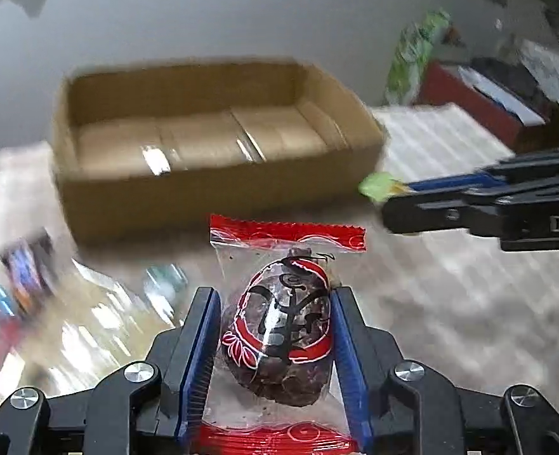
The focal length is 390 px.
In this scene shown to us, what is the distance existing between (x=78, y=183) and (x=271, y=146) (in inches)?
7.67

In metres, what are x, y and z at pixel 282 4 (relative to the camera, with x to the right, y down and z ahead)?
(0.006, -0.466, 0.724)

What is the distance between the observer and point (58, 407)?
0.071 metres

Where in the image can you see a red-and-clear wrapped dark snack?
(279, 341)

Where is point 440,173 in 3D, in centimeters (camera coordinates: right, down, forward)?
(17.3, -5.6, 39.2)

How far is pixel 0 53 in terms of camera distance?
1.740ft

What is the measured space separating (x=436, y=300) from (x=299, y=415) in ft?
0.638

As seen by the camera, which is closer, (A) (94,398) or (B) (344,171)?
(A) (94,398)

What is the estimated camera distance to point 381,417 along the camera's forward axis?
0.074 meters

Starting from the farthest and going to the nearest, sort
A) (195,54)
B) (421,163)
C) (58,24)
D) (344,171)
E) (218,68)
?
(195,54) > (58,24) > (421,163) > (218,68) > (344,171)

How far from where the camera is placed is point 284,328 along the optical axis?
0.347 feet

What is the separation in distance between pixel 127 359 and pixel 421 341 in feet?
0.585

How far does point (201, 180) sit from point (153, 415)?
0.186 m

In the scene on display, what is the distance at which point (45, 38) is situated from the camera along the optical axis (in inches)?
21.98

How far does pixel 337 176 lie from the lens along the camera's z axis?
297 millimetres

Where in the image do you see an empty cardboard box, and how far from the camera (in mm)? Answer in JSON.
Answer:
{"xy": [212, 144], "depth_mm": 357}

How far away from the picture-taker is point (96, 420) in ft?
0.211

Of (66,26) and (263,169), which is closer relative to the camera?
(263,169)

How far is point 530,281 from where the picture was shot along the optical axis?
287 millimetres
